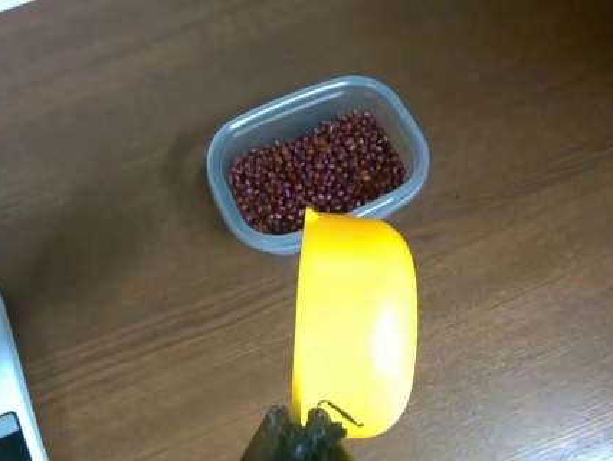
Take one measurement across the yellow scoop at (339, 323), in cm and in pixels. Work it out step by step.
Actual span ≈ 2.6 cm
Edges: (297, 321), (416, 327)
Span in the image = √((416 − 297)² + (327 − 321)²) = 119 px
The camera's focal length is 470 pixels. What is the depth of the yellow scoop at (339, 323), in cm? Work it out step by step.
Distance from the camera = focal length × actual span / span in the image = 470 × 2.6 / 119 = 10.3 cm
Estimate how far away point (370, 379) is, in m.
0.096
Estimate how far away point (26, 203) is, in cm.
42.4
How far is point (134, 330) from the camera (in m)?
0.383
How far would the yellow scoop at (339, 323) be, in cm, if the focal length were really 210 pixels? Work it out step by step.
Distance from the camera = focal length × actual span / span in the image = 210 × 2.6 / 119 = 4.6 cm
